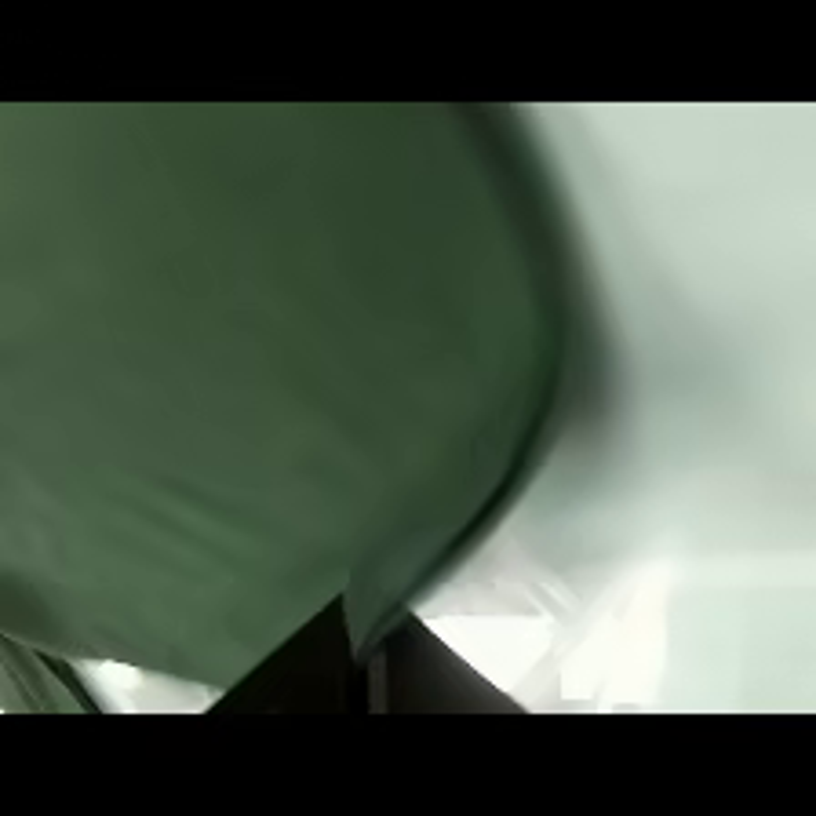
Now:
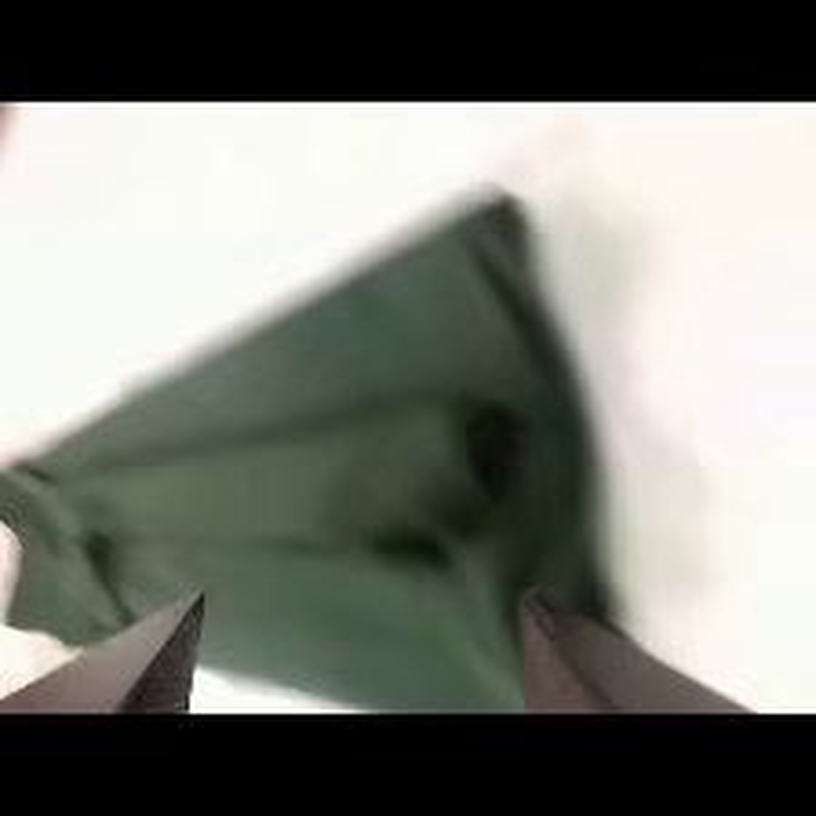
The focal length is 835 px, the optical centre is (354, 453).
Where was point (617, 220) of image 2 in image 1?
out of view
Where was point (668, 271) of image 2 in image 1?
out of view
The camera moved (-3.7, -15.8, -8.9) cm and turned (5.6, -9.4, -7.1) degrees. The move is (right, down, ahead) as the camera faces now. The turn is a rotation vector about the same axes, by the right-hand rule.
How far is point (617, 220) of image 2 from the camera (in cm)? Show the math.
Same point in image 1: out of view, so can't triangulate
Depth ≈ 19.3 cm
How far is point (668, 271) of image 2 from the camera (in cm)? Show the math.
Same point in image 1: out of view, so can't triangulate
Depth ≈ 18.7 cm
